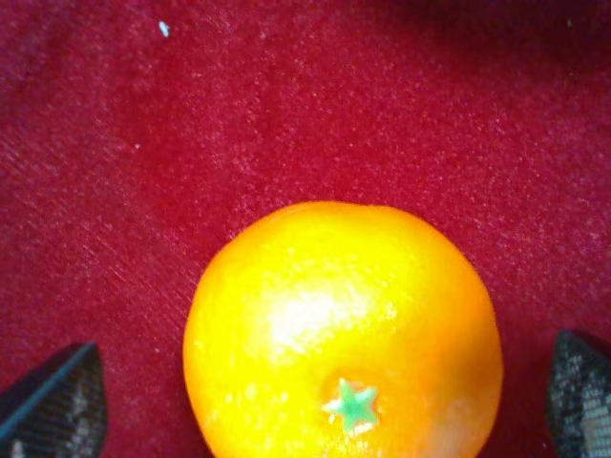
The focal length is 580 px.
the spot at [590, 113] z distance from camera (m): 0.159
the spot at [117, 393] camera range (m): 0.176
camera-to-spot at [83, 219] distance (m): 0.165
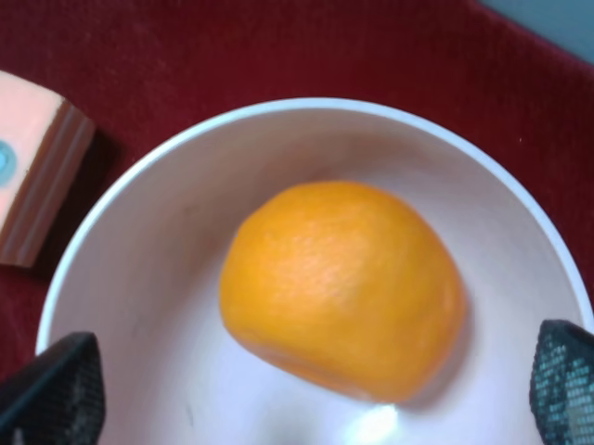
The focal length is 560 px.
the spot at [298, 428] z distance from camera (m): 0.206
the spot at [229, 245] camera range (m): 0.207
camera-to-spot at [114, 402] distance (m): 0.174
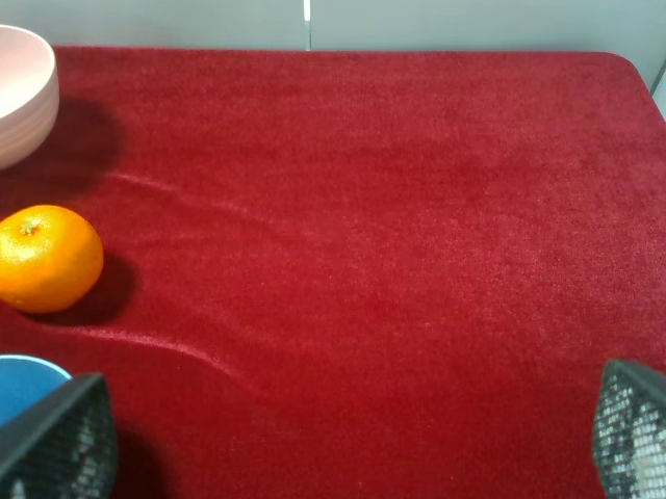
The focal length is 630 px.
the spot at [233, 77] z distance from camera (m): 0.623
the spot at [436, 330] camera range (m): 0.442
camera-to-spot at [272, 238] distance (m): 0.493
